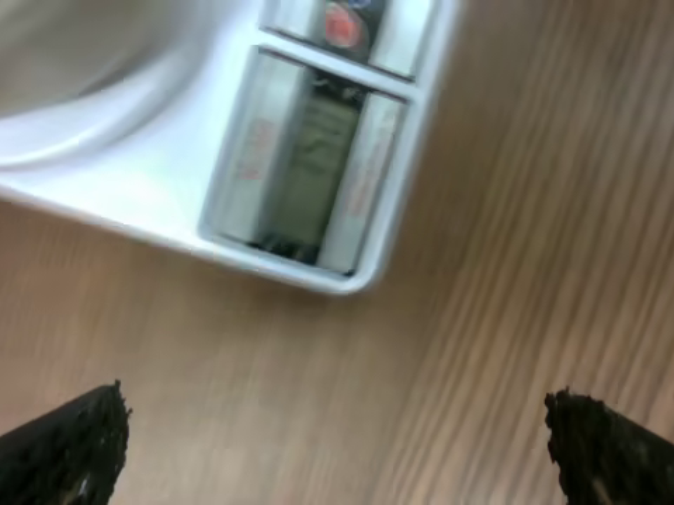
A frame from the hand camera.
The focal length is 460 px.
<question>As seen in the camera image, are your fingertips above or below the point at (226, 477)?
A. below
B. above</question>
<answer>B.</answer>
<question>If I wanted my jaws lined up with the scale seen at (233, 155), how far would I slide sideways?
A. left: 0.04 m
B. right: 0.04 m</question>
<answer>A.</answer>
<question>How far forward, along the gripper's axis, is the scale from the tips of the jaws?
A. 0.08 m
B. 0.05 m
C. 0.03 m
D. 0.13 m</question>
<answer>A.</answer>
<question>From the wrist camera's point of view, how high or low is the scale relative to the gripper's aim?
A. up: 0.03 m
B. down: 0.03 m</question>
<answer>A.</answer>
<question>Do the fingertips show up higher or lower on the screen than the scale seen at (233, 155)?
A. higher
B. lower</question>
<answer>B.</answer>
